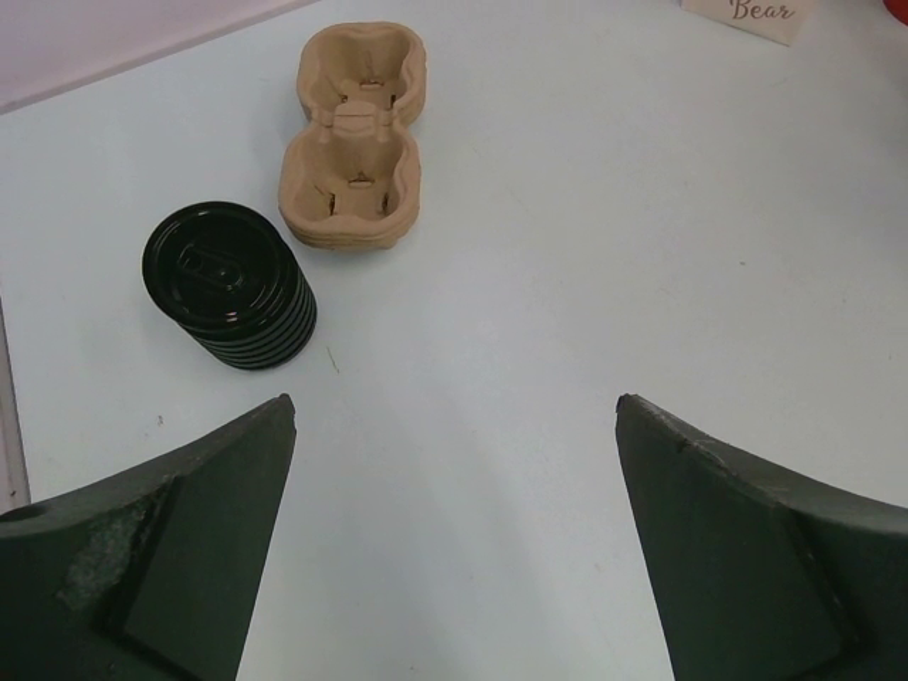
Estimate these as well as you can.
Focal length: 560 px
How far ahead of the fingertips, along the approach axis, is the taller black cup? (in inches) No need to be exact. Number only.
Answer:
8
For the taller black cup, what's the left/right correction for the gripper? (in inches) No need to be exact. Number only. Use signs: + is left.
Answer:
6
